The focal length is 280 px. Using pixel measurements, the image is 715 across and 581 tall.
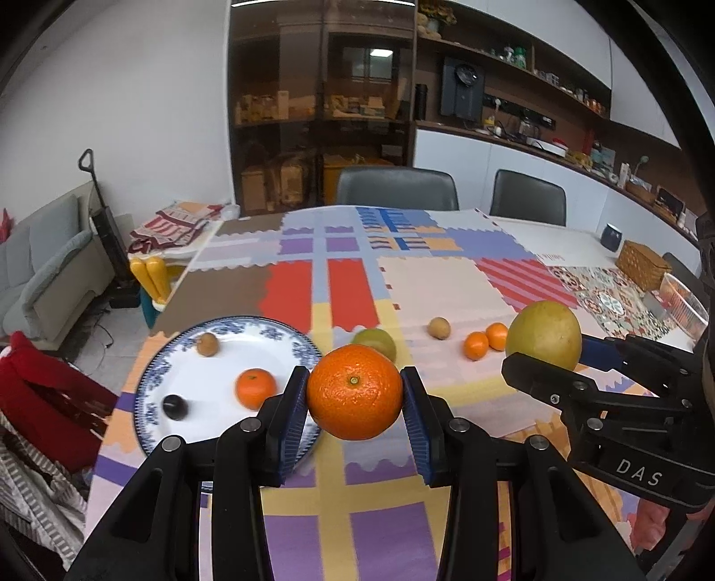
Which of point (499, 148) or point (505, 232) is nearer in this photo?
point (505, 232)

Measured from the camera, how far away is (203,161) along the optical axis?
4.116 feet

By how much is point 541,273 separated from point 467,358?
335 millimetres

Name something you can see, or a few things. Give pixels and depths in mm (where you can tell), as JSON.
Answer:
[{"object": "green apple", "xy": [378, 342]}, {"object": "dark plum", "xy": [174, 407], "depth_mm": 208}, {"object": "clear container", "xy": [684, 304]}, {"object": "wicker basket", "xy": [644, 264]}, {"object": "brown kiwi", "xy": [207, 344], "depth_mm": 274}, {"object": "sofa", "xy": [40, 273]}]

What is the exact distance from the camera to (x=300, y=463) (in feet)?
0.666

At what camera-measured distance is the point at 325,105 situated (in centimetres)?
97.9

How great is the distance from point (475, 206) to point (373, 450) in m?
1.317

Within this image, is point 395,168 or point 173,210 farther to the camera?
point 173,210

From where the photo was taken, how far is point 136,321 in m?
1.334

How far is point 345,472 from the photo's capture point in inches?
7.82

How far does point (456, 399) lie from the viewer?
0.258 m

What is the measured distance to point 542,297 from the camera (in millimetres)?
407

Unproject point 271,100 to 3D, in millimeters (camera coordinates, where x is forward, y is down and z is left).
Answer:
(1003, -972, 395)

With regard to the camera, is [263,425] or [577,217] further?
[577,217]

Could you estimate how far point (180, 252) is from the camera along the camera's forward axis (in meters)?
1.012

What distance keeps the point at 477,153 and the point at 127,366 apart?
6.772 ft

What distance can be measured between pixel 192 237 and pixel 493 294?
1230mm

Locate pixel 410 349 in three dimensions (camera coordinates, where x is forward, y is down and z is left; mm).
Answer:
(313, 53, -65)
